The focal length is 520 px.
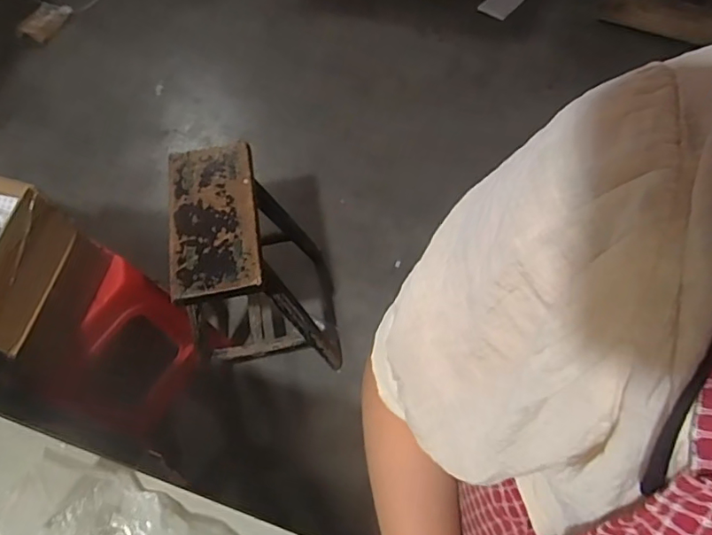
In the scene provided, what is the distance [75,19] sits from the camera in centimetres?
228.5

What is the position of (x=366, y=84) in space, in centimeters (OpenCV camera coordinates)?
(3.6, -65.0, 184.2)

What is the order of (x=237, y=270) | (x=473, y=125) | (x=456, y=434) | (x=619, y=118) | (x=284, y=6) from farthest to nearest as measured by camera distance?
1. (x=284, y=6)
2. (x=473, y=125)
3. (x=237, y=270)
4. (x=456, y=434)
5. (x=619, y=118)

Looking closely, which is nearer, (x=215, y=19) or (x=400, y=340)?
(x=400, y=340)

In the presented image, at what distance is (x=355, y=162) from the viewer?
1.731 meters

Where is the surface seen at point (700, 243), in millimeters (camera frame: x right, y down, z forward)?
(112, -8, 168)

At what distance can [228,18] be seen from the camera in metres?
2.327

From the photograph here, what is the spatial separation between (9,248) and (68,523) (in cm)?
47.8

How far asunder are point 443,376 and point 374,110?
5.188ft

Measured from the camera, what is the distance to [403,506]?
40.0cm

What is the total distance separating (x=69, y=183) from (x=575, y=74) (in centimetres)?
185.1

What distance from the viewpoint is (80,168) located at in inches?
71.27

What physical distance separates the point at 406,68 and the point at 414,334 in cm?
176.1

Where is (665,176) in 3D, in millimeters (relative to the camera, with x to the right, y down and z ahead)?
(103, -30, 173)

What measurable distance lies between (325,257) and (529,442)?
4.317 ft

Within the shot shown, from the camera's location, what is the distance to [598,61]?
1911 mm

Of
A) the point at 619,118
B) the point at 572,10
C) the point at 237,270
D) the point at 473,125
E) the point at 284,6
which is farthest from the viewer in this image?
the point at 284,6

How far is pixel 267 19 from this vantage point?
7.594ft

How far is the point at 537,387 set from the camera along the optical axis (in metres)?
0.224

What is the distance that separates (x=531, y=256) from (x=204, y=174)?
97.3 cm

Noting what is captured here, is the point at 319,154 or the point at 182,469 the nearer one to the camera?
the point at 182,469

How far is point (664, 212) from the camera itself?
174mm
